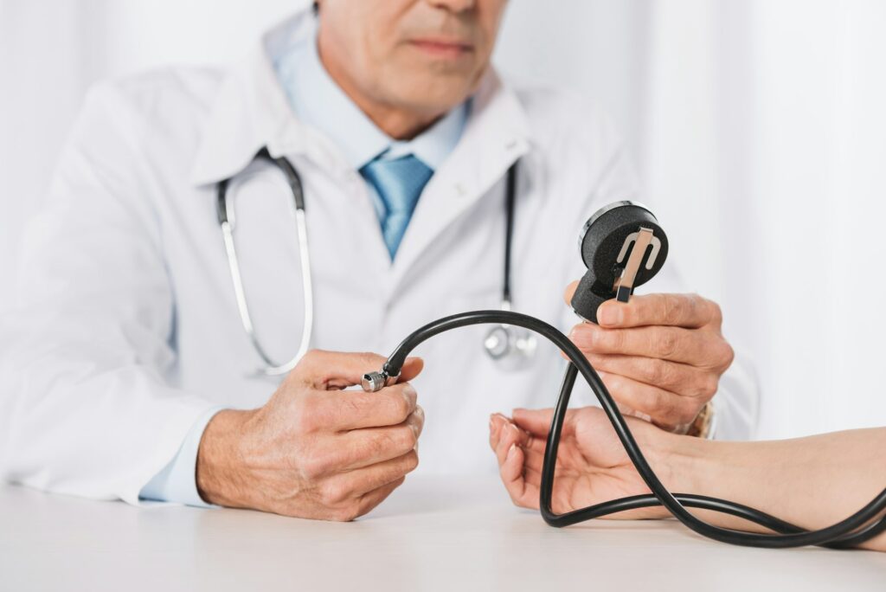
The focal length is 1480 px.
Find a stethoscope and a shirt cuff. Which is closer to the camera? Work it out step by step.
Stethoscope: at (495, 339), depth ~ 112.8 cm
Shirt cuff: at (181, 471), depth ~ 86.4 cm
Compare the depths: 86.4 < 112.8
Answer: shirt cuff
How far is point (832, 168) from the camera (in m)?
1.515
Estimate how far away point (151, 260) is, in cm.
111.3
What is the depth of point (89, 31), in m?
1.507
